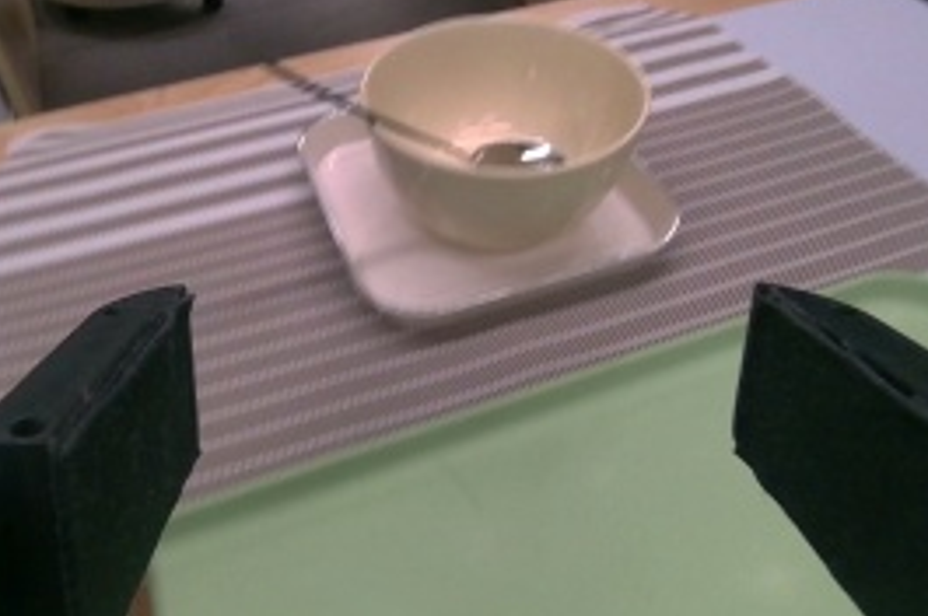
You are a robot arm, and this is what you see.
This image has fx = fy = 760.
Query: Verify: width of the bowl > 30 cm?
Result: no
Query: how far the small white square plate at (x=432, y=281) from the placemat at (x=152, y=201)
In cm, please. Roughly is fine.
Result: 15 cm
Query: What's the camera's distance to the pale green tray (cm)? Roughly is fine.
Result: 24 cm
